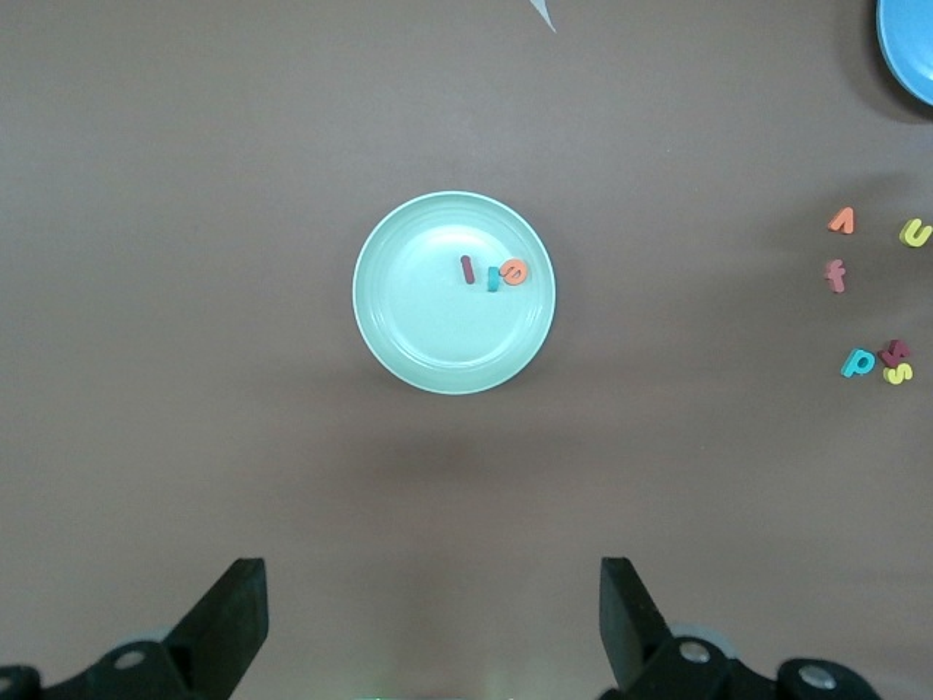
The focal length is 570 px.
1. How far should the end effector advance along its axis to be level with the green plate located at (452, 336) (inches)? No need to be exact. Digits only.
16
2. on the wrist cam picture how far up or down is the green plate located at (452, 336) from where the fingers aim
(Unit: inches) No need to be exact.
up 2
